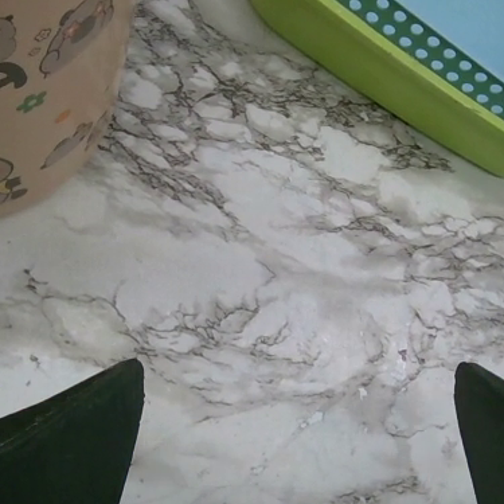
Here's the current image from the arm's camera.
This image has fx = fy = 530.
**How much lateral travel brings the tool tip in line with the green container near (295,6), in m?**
left: 0.011 m

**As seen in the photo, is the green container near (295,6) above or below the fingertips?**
above

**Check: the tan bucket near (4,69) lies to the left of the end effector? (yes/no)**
yes

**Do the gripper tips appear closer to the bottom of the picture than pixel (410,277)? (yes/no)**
yes

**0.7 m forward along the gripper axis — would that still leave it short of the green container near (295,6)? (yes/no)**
no

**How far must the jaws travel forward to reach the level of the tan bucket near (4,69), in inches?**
3.6 in

